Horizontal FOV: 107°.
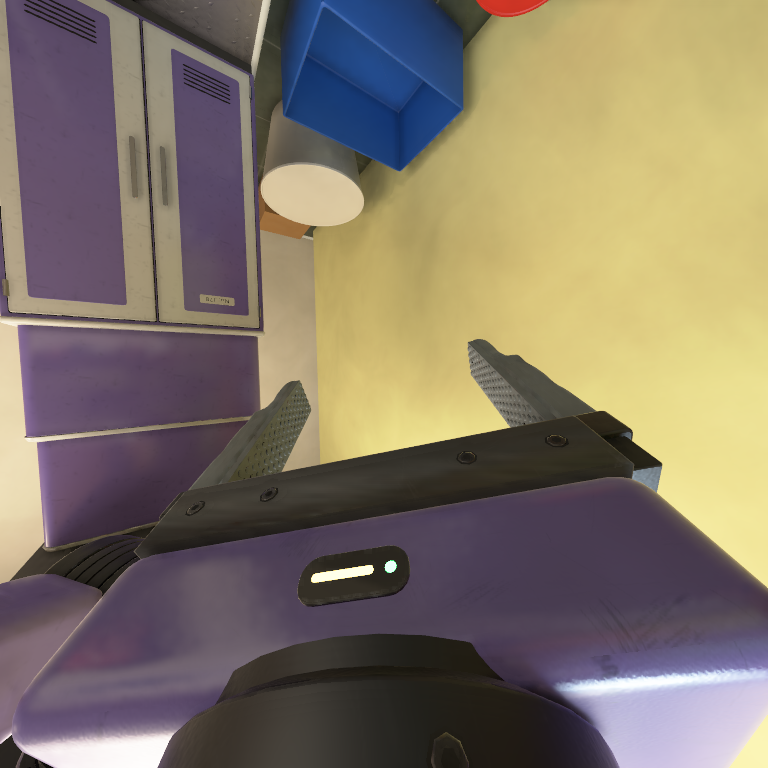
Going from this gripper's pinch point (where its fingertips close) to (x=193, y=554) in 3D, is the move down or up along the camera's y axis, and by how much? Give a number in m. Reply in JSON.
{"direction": "down", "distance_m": 0.040}

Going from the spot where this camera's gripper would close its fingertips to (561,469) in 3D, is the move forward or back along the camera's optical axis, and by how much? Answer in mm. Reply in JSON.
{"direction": "back", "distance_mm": 128}

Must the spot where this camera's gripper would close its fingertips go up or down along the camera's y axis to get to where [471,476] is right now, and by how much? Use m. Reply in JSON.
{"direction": "down", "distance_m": 0.024}

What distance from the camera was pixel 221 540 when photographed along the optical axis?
2.49 inches

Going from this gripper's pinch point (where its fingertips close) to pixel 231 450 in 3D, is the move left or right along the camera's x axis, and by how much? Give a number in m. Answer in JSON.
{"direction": "left", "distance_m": 0.066}

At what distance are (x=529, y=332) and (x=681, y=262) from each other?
1.027ft

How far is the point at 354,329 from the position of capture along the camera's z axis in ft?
5.40

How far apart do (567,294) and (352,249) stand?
1251 mm

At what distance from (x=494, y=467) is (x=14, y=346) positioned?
2.34m

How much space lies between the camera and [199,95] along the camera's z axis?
0.72m

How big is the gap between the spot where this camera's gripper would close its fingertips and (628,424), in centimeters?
70.1

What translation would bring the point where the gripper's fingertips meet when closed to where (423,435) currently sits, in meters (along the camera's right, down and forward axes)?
(0.166, 0.222, 0.999)

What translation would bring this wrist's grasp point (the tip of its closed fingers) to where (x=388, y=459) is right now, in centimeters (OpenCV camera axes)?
(0.0, 2.4, -11.3)

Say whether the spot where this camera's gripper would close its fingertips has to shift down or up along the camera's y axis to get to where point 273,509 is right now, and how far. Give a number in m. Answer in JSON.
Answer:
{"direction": "down", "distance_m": 0.034}

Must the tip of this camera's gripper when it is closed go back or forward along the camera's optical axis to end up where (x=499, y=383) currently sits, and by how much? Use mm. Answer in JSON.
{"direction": "back", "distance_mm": 58}

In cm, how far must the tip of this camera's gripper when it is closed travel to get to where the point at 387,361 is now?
120.0

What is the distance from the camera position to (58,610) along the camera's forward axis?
21.1cm

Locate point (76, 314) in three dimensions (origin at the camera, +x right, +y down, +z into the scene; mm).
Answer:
(-672, -152, 613)

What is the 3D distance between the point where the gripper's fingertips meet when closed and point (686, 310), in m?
0.70

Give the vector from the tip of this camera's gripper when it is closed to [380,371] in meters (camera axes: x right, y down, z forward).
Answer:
(-0.019, -0.060, 1.251)
